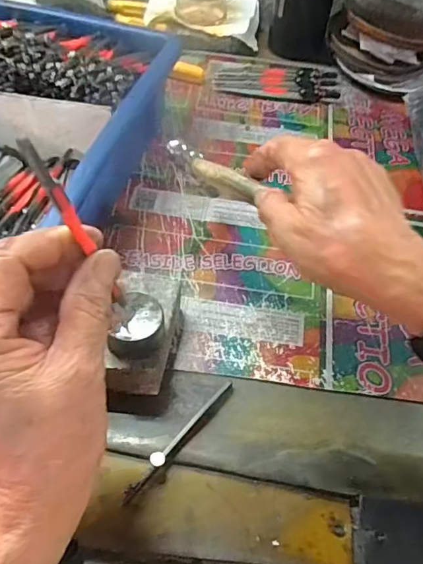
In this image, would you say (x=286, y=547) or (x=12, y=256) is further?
(x=286, y=547)

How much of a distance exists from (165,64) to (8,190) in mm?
181

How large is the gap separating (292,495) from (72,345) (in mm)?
168

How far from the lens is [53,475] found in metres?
0.179

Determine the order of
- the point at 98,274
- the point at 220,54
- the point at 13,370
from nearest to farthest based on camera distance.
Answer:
the point at 13,370 < the point at 98,274 < the point at 220,54

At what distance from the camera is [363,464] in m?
0.295

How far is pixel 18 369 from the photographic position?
0.184 meters

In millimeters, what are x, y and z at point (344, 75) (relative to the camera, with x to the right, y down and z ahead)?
(147, -224, 585)

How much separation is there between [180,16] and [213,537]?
0.571 m

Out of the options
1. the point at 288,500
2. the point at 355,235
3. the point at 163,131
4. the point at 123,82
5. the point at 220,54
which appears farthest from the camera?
the point at 220,54

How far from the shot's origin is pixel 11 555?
0.179 m

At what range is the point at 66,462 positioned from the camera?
183 mm

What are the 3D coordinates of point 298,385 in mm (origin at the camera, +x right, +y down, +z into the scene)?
(59, 73, 334)

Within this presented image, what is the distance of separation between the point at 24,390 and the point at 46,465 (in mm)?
29

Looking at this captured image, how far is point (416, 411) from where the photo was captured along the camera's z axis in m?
0.329

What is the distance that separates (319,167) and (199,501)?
0.196 meters

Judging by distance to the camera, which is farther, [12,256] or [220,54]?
[220,54]

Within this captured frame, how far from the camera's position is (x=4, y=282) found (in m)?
0.188

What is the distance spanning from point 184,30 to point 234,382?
444mm

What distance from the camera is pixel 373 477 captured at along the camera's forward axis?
0.951 feet

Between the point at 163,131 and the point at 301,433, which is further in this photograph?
the point at 163,131

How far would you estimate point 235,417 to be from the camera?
315 mm

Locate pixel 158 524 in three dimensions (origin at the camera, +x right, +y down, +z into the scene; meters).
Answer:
(-0.030, 0.138, 0.268)
